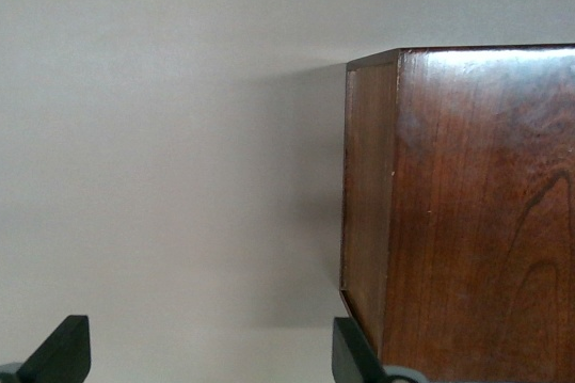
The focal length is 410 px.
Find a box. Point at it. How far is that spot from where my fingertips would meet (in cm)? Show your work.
Where the fingertips would meet: pixel (211, 339), depth ≈ 16.4 cm
Box: pixel (468, 211), depth ≈ 39.4 cm
Ahead = object depth - fingertip depth = 39.4 - 16.4 = 23.0 cm
Right of the fingertips ≈ 23.2 cm
Down from the fingertips ≈ -3.4 cm
Straight-line distance = √(ahead² + right² + down²) = √(23.0² + 23.2² + (-3.4)²) = 32.8 cm
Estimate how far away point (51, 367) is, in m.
0.125
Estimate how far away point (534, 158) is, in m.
0.381
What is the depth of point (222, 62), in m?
0.575
